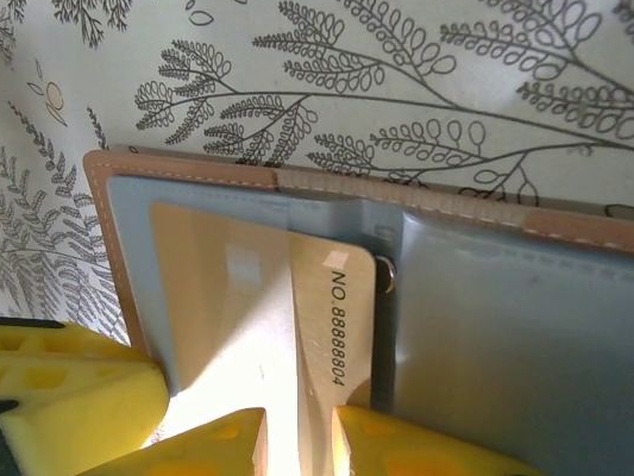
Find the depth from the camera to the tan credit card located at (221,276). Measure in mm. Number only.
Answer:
95
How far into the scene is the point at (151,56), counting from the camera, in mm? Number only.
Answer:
98
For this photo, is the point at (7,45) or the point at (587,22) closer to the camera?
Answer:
point at (587,22)
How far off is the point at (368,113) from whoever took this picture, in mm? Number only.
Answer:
76
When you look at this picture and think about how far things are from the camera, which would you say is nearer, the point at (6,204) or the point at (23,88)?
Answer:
point at (23,88)
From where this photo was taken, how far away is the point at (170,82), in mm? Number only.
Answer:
98
